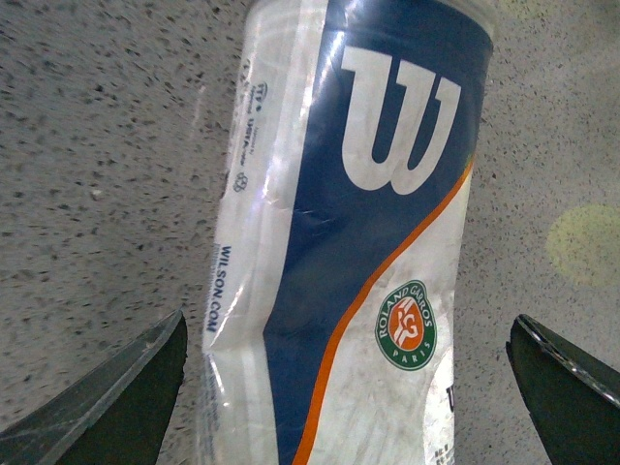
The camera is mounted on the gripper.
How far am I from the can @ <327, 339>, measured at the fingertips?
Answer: Approximately 0.6 cm.
